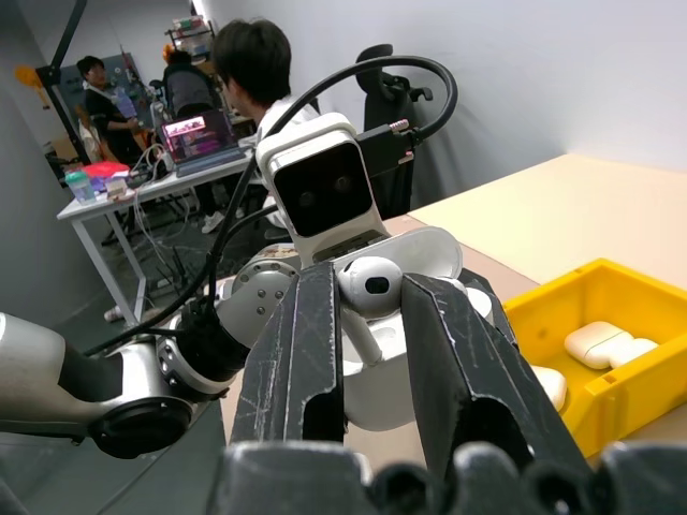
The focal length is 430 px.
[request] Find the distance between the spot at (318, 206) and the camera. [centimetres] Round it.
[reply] approximately 19 centimeters
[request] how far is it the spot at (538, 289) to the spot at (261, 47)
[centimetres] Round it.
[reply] approximately 94 centimeters
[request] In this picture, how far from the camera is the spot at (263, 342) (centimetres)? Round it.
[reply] approximately 7 centimeters
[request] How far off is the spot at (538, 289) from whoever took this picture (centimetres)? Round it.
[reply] approximately 36 centimeters
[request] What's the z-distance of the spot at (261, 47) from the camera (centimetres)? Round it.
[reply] approximately 103 centimeters
